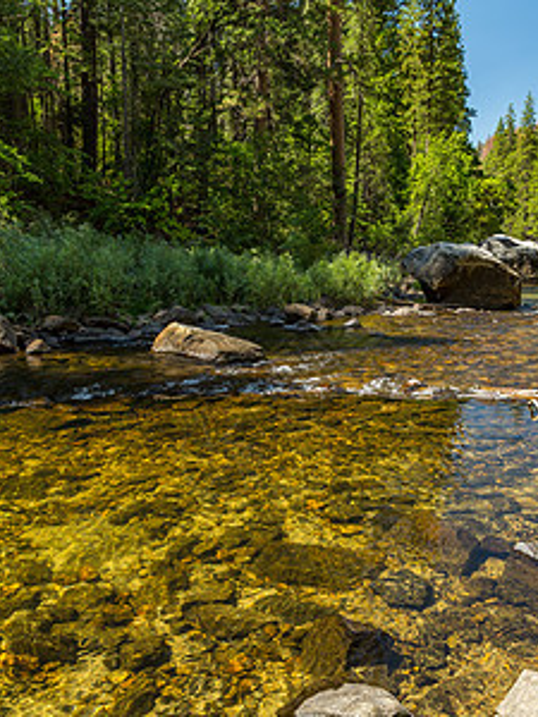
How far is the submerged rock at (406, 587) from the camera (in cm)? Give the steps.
Edge pixels: (371, 586), (433, 592)
Physical span ~ 32.9 cm
Apparent span = sqrt((433 - 371)**2 + (592 - 586)**2) = 62 px
Focal length ~ 500 px
Depth = focal length * physical span / apparent span = 500 * 32.9 / 62 = 265.3 cm
